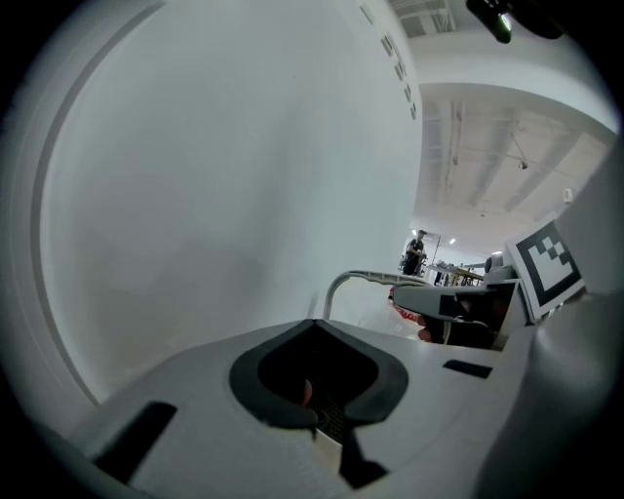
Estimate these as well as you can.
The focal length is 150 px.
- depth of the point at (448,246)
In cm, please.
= 433.6
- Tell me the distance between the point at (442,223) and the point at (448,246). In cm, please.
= 89.2
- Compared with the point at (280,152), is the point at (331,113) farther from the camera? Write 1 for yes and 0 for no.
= 1
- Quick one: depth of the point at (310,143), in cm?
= 17.1
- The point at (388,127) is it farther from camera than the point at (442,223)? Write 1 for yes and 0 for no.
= 0
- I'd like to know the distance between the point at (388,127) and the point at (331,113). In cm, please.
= 29.2
